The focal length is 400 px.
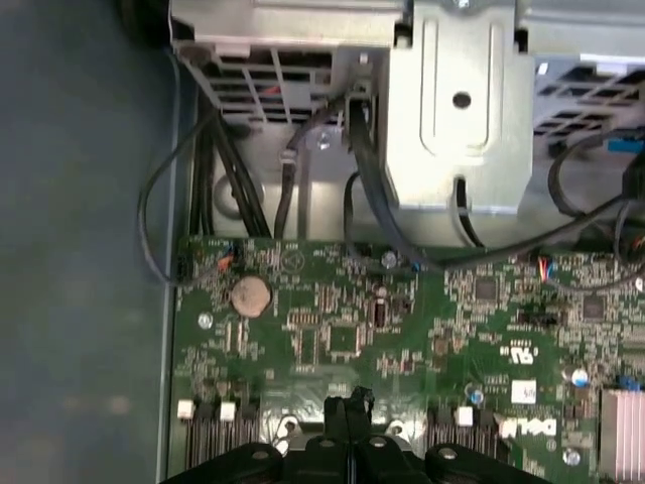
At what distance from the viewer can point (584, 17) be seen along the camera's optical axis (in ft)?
0.430

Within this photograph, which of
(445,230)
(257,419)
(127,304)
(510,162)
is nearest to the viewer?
(510,162)

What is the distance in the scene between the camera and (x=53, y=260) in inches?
4.52

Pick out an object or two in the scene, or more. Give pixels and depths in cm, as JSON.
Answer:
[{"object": "motherboard", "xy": [333, 338], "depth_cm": 20.9}]

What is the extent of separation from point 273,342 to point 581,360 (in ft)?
0.535

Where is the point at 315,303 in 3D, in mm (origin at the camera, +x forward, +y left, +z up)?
(210, 3, -29)

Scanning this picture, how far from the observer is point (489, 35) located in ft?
0.425

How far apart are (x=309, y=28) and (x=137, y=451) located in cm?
18.7

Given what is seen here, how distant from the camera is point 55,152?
0.113 m

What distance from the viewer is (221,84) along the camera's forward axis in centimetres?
16.9

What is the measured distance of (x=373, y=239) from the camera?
216 millimetres

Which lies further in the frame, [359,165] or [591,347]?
[591,347]

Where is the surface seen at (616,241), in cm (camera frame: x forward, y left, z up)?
(20.4, -15.2, 0.3)

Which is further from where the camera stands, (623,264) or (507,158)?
(623,264)

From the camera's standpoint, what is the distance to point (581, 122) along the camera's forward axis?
0.193 meters

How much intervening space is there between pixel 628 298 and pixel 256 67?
0.722 ft

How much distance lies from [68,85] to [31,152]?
0.088 ft

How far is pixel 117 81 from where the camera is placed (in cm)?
14.5
